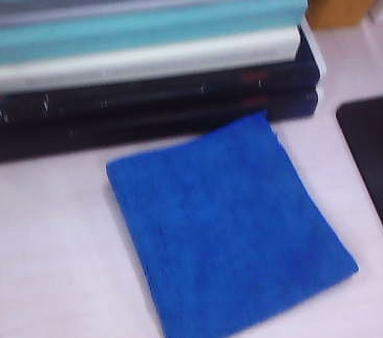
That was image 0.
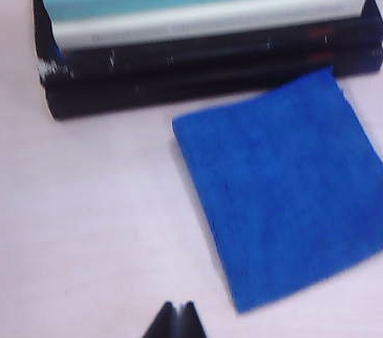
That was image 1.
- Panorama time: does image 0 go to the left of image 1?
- No.
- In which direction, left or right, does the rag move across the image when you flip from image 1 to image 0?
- Left.
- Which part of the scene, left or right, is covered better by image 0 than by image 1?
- Right.
